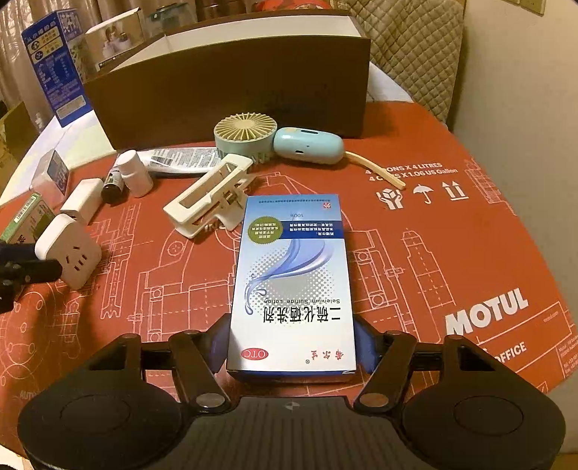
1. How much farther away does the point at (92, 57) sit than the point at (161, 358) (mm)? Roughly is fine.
340 millimeters
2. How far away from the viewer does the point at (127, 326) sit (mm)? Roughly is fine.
180 millimeters
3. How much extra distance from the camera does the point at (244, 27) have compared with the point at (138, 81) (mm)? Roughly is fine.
137 millimeters
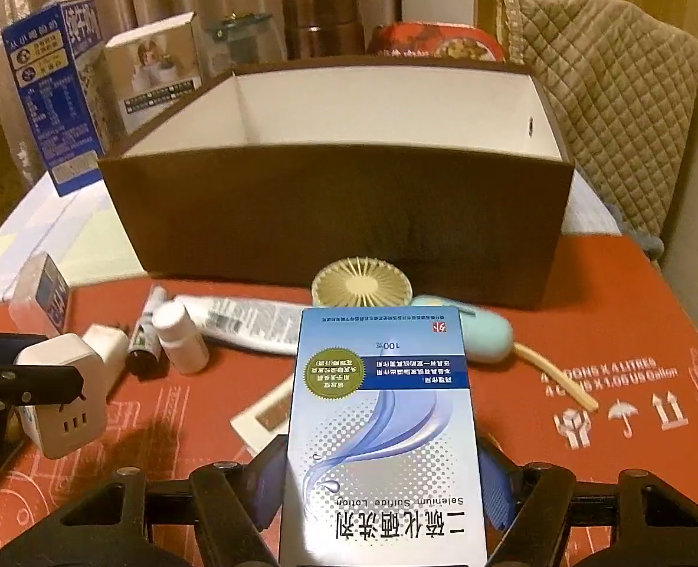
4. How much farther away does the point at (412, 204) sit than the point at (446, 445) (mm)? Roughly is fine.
147 millimeters
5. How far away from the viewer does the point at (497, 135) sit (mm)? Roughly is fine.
452 millimeters
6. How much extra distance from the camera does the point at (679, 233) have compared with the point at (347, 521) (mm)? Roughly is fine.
678 millimeters
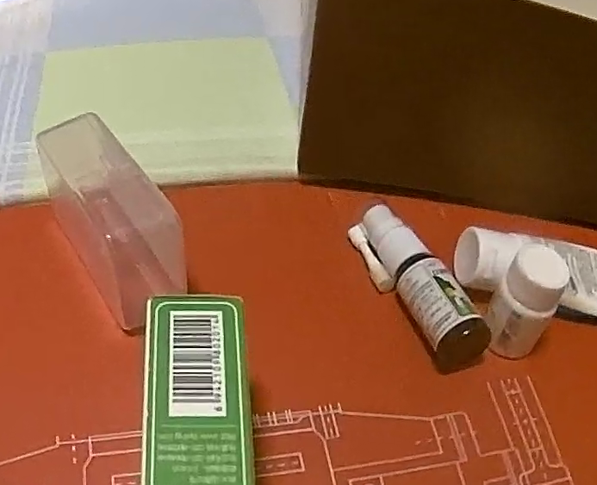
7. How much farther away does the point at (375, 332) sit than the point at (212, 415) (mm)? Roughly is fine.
98 millimeters
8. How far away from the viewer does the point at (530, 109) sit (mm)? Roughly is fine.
286 millimeters
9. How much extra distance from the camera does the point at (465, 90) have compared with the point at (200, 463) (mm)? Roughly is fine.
121 millimeters
